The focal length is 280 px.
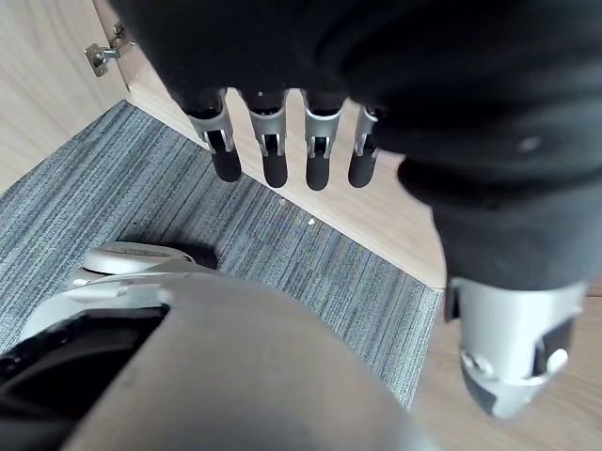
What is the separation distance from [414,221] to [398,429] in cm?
66.5

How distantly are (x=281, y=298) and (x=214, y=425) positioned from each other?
5.4 cm

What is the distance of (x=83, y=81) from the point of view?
42.2 cm

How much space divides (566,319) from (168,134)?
665 millimetres

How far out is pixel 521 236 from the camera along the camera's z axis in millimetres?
57

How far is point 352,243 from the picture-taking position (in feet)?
2.281

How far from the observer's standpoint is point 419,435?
0.083 meters

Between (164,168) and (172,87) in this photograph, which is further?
(164,168)

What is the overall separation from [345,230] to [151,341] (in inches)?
23.61

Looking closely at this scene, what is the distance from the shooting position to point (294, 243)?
2.123 ft

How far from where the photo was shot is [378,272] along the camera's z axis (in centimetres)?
70.9

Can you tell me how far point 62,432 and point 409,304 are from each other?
739 mm

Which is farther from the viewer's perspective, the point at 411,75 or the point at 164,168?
the point at 164,168

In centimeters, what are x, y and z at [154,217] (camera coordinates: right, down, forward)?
(-30.3, -3.2, 56.0)

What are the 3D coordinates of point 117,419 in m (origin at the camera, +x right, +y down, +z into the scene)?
(-0.047, 0.045, 0.069)

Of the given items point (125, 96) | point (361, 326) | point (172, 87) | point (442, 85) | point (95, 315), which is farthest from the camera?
point (361, 326)

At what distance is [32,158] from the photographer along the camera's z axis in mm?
447

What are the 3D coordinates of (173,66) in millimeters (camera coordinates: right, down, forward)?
(-33, -40, 69)

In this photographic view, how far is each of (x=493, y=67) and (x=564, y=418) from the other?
0.586 meters

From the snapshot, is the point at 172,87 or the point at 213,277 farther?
the point at 213,277

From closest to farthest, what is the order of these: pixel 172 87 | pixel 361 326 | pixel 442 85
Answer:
pixel 442 85 → pixel 172 87 → pixel 361 326

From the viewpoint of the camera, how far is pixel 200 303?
0.106m

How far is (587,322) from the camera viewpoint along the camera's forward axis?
43.3 centimetres
